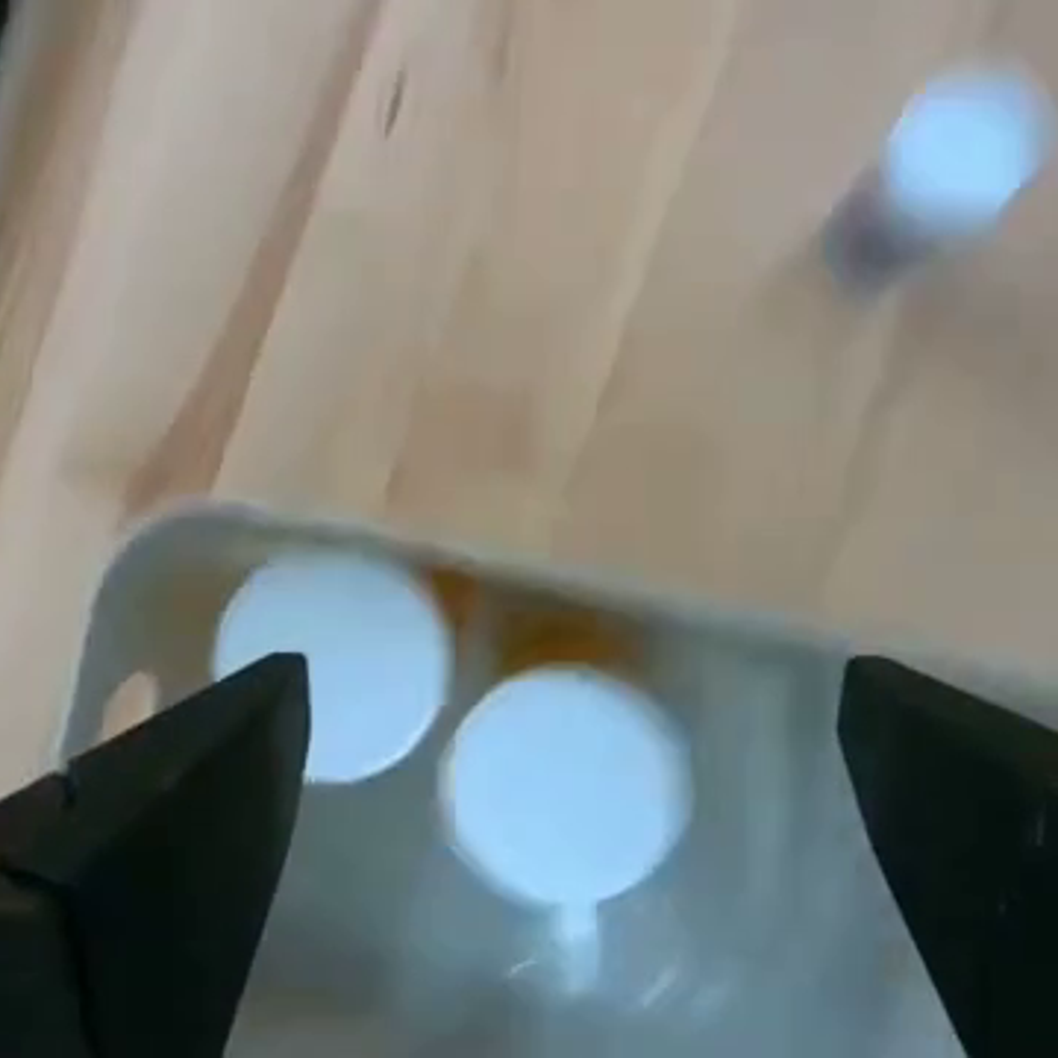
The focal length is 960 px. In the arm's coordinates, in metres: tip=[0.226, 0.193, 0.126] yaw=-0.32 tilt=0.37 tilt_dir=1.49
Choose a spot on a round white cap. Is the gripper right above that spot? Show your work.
Round white cap: at (565, 780)
Spot straight below the gripper: (601, 614)
Offset right in the picture ≈ -0.006 m
Offset up in the picture ≈ -0.028 m
Picture right, in the arm's axes = (cos(yaw), sin(yaw)) = (cos(-0.32), sin(-0.32)) = (0.949, -0.315)
Picture up, in the arm's axes = (-sin(yaw), cos(yaw)) = (0.315, 0.949)
Move = offset right × picture right + offset up × picture up = -0.006 × (0.949, -0.315) + (-0.028) × (0.315, 0.949) = (-0.015, -0.025) m
Goal = tip + move = (0.226, 0.193) + (-0.015, -0.025) = (0.211, 0.168) m
Distance to move = √((-0.015)² + (-0.025)²) = 0.029 m
Lined up (within 0.02 m)? 0.029 ≥ 0.02, so no
